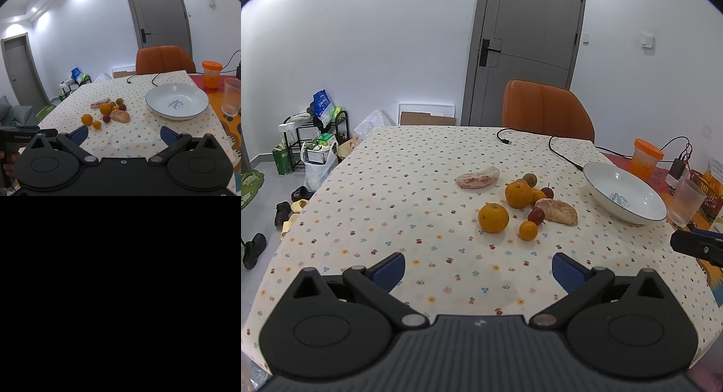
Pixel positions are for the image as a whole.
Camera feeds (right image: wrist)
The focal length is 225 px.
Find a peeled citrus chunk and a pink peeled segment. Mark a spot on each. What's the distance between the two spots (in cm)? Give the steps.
Peeled citrus chunk: at (558, 211), depth ~ 32.7 cm
Pink peeled segment: at (477, 178), depth ~ 36.4 cm
Offset across the image ~ 13.3 cm
Depth offset = 36.4 - 32.7 = 3.7 cm
Straight-line distance = sqrt(offset across the image**2 + depth offset**2) = sqrt(13.3**2 + 3.7**2) = 13.8 cm
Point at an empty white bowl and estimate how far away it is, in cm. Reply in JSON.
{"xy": [624, 193], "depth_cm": 43.4}
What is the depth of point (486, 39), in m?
1.402
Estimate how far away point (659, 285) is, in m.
0.065
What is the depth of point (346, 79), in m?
1.416
